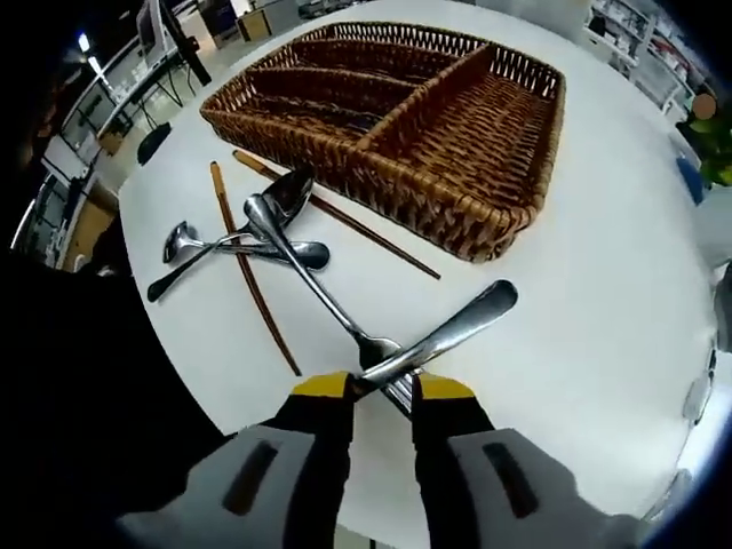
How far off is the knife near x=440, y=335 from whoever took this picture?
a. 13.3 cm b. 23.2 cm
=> a
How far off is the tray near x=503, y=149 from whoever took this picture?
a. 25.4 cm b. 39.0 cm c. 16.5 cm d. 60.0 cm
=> c
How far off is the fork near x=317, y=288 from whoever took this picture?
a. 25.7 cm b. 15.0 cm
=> b
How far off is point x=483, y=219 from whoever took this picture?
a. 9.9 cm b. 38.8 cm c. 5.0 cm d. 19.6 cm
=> a
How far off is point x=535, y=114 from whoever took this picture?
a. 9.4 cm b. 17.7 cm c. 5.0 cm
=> b
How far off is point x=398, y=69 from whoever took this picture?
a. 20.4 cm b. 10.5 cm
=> a
